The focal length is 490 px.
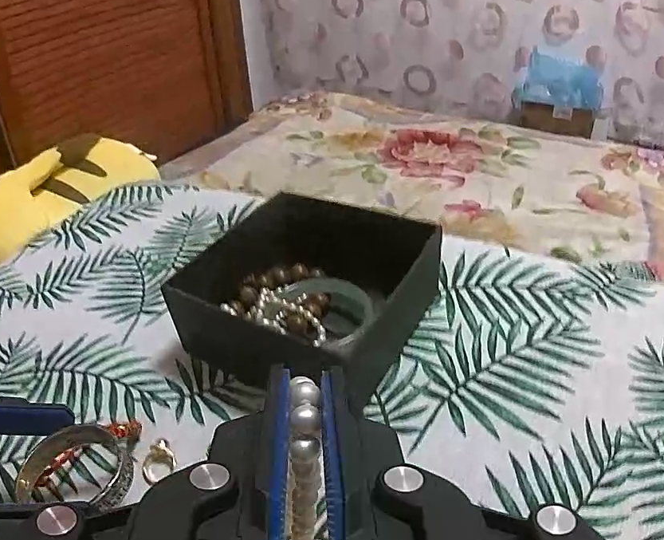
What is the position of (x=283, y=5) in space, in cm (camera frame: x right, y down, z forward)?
(-22.1, -126.7, 211.3)

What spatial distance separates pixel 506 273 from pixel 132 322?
279 mm

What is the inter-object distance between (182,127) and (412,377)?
4.064ft

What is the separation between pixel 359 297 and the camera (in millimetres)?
315

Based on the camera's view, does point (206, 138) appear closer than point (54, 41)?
No

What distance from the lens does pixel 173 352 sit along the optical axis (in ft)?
1.023

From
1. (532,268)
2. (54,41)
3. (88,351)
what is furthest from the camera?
(54,41)

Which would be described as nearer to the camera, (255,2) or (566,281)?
(566,281)

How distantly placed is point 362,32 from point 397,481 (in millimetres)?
2272

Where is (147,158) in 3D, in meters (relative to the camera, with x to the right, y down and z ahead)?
(-0.334, -0.203, 0.836)

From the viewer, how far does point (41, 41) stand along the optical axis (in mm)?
828

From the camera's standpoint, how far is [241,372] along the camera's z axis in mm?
281

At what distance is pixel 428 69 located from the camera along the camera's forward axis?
2.034 m

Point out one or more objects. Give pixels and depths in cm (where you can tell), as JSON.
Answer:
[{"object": "yellow plush toy", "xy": [53, 194], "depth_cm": 70.6}, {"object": "bangle", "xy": [119, 482]}, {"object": "pearl necklace", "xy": [305, 416]}, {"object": "black box", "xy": [275, 352]}, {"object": "floral bedspread", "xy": [428, 168], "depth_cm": 116.7}]

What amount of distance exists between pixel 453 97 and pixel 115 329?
203.3cm

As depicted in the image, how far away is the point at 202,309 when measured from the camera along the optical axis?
0.871 feet

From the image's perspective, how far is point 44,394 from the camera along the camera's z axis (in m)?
0.282

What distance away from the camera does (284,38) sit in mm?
2213
